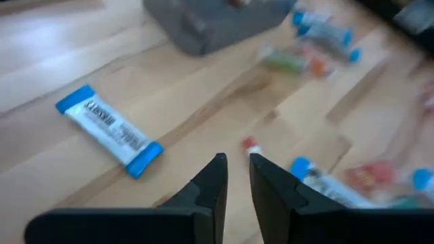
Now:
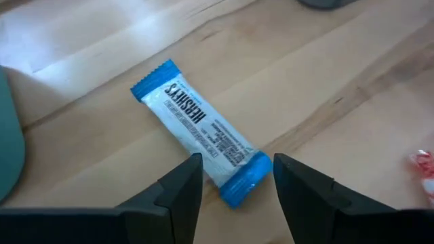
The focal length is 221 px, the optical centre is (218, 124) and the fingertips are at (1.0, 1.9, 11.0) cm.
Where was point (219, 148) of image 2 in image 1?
[125, 140]
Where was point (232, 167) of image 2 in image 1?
[134, 152]
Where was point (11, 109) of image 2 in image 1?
out of view
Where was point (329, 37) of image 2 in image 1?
[199, 73]
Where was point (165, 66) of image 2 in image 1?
[84, 88]
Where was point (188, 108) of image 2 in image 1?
[102, 116]
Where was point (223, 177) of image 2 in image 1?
[129, 159]
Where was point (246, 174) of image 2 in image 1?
[144, 156]
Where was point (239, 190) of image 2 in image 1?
[139, 166]
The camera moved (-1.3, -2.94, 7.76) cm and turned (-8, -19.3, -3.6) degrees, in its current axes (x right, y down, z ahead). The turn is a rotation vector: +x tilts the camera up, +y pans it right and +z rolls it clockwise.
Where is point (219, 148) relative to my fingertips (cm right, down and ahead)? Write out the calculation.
In image 1: (125, 140)
Lens distortion: small
Without the rotation = (125, 140) rotated by (8, 19.3, 3.6) degrees = (205, 106)
Disparity in y = 106 - 148 = -42 px
Pixels from centre = 106 - 124 = -18 px
Depth = (focal length × move down - pixels from centre × move ahead) / disparity = (221 × (-2.94) - (-18) × 7.76) / (-42) = (-649.74 - (-139.68)) / (-42) = -510.06 / (-42) = 12.1 cm
Right of the camera = (x - centre x) × depth / focal length = (219 - 218) × 12.1 / 221 = 0.1 cm
Down from the camera = (y - centre y) × depth / focal length = (148 - 124) × 12.1 / 221 = 1.3 cm
Offset = (right, down, depth) - fingertips = (0.1, 1.3, 12.1) - (1.0, 1.9, 11.0) = (-0.9, -0.6, 1.1) cm
Would closing now pinch that exact spot? maybe
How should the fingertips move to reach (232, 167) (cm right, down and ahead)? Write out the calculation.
In image 1: (134, 152)
Lens distortion: small
Without the rotation = (134, 152) rotated by (8, 19.3, 3.6) degrees = (212, 117)
Disparity in y = 117 - 167 = -50 px
Pixels from centre = 117 - 124 = -7 px
Depth = (focal length × move down - pixels from centre × move ahead) / disparity = (221 × (-2.94) - (-7) × 7.76) / (-50) = (-649.74 - (-54.32)) / (-50) = -595.42 / (-50) = 11.9 cm
Right of the camera = (x - centre x) × depth / focal length = (232 - 218) × 11.9 / 221 = 0.8 cm
Down from the camera = (y - centre y) × depth / focal length = (167 - 124) × 11.9 / 221 = 2.3 cm
Offset = (right, down, depth) - fingertips = (0.8, 2.3, 11.9) - (1.0, 1.9, 11.0) = (-0.2, 0.4, 0.9) cm
Would closing now pinch that exact spot? maybe
